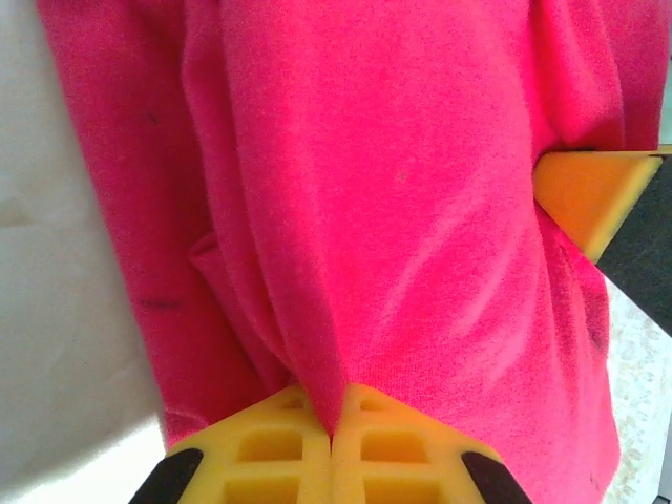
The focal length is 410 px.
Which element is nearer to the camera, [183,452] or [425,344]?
[183,452]

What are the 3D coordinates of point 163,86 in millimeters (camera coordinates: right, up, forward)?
(-33, 34, 82)

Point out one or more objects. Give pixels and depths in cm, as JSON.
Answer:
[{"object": "pink cloth", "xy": [335, 415], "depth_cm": 7.4}]

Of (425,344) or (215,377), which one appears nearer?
(215,377)

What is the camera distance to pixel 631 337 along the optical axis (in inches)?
13.13

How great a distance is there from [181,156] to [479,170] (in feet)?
0.275

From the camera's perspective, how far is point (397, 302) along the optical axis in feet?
0.366

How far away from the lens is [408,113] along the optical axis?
10.8 cm

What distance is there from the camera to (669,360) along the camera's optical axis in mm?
439

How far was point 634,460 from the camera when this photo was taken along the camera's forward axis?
0.400 m

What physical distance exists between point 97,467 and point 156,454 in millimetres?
12

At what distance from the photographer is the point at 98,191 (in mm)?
79

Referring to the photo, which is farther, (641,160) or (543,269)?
(543,269)

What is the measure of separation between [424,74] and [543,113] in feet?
0.221

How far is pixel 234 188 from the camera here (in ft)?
0.271

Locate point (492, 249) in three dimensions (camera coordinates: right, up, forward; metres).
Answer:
(0.051, 0.002, 0.128)

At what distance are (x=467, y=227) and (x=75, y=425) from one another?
10.9 centimetres

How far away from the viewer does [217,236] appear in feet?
0.279
